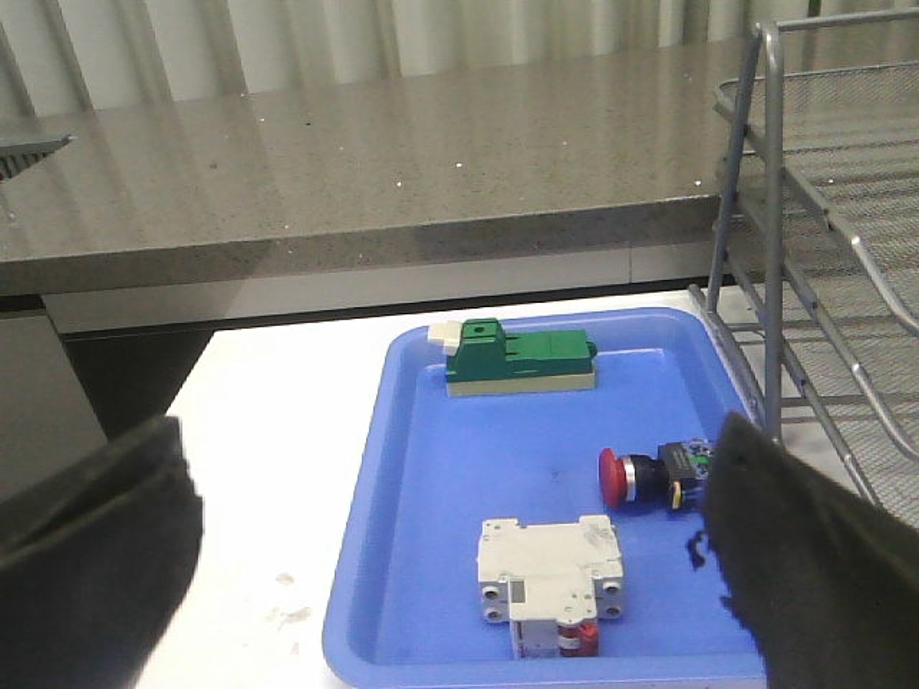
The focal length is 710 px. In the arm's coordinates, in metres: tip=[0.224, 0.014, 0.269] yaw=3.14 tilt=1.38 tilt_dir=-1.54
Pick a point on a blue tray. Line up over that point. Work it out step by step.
Blue tray: pixel (451, 462)
Going straight down, the gripper lands: below the image
Offset right in the image ≈ -0.033 m
Offset up in the image ≈ 0.289 m
Image right, in the arm's axes = (cos(yaw), sin(yaw)) = (cos(3.14), sin(3.14)) = (-1.000, 0.002)
Image up, in the arm's axes = (-sin(yaw), cos(yaw)) = (-0.002, -1.000)
Move = offset right × image right + offset up × image up = -0.033 × (-1.000, 0.002) + 0.289 × (-0.002, -1.000) = (0.032, -0.289) m
New position = tip + move = (0.224, 0.014) + (0.032, -0.289) = (0.256, -0.275) m
Distance to move = √(0.032² + (-0.289)²) = 0.291 m
Already lined up (within 0.02 m)? 0.291 ≥ 0.02, so no
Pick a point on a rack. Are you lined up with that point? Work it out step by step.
Rack: pixel (819, 216)
Going straight down, the gripper lands: below the image
Offset right in the image ≈ 0.179 m
Offset up in the image ≈ 0.256 m
Image right, in the arm's axes = (cos(yaw), sin(yaw)) = (cos(3.14), sin(3.14)) = (-1.000, 0.002)
Image up, in the arm's axes = (-sin(yaw), cos(yaw)) = (-0.002, -1.000)
Move = offset right × image right + offset up × image up = 0.179 × (-1.000, 0.002) + 0.256 × (-0.002, -1.000) = (-0.180, -0.256) m
New position = tip + move = (0.224, 0.014) + (-0.180, -0.256) = (0.044, -0.242) m
Distance to move = √((-0.180)² + (-0.256)²) = 0.313 m
Lined up (within 0.02 m)? 0.313 ≥ 0.02, so no
